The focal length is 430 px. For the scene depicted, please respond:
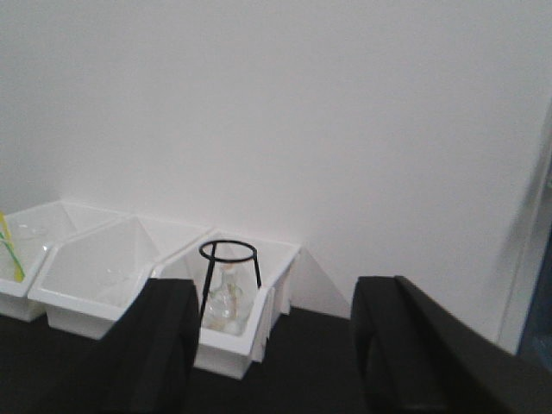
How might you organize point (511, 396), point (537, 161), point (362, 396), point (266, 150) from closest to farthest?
point (511, 396), point (362, 396), point (537, 161), point (266, 150)

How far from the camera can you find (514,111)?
0.585 metres

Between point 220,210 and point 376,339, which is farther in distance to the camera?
point 220,210

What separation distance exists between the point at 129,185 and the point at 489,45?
61.1 centimetres

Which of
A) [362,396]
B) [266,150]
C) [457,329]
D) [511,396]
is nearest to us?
[511,396]

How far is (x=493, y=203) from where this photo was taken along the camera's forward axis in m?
0.613

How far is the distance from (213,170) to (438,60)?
1.251 ft

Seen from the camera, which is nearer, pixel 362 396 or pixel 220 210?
pixel 362 396

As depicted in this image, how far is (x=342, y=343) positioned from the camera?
0.634m

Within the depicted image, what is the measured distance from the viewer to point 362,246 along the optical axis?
676 mm

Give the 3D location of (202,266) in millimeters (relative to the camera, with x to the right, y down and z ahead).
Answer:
(-115, 114, 673)

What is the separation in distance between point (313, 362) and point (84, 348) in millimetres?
302

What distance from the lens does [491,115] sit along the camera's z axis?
1.946 ft

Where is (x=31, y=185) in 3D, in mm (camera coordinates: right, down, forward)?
(-473, -18, 838)

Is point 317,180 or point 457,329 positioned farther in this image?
point 317,180

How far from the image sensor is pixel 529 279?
606mm

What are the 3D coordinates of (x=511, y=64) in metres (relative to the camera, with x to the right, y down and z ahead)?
(0.314, -0.174, 0.576)

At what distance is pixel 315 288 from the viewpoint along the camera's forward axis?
2.343 feet

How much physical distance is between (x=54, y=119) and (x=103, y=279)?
319mm

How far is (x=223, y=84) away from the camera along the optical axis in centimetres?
68.7

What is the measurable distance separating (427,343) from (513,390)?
0.073 ft

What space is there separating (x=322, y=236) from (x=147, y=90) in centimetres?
38.2

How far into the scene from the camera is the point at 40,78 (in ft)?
2.572
